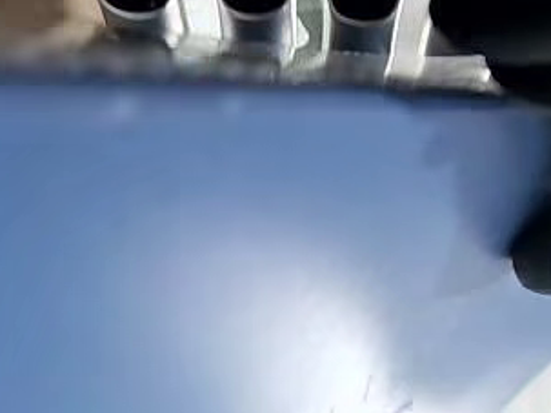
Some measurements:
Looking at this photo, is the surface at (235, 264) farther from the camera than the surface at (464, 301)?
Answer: No
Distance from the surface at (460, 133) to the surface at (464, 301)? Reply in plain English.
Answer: About 39mm.
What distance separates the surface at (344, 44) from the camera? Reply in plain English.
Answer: 133mm.
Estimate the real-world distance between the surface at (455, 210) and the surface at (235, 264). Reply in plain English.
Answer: Best guess: 39mm.
